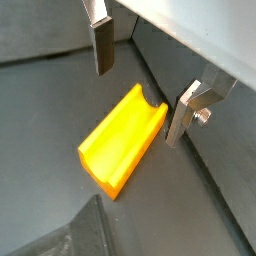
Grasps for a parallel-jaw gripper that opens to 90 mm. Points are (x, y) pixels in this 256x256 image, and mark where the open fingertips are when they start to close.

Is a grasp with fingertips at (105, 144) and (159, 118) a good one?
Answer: No

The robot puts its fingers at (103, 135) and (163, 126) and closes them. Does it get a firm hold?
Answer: No

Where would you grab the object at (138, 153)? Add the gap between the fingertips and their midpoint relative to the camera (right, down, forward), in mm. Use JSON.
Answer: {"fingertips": [[112, 108], [159, 156]], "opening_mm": 77, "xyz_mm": [11, 2, 195]}

